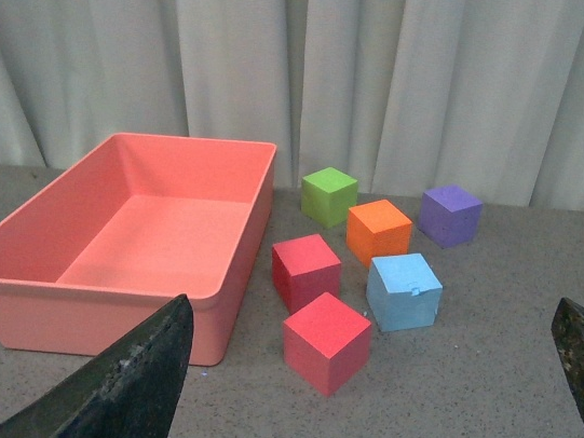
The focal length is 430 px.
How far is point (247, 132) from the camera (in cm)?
69.1
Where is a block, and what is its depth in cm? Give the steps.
Location: (326, 337)
Edges: (297, 311), (357, 371)
Span in the image = √((357 - 297)² + (371 - 311)²) = 85 px
True span ≈ 8.2 cm
Depth = focal length × true span / span in the image = 430 × 8.2 / 85 = 41.5 cm
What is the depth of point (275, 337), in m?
0.46
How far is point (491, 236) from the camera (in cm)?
64.3
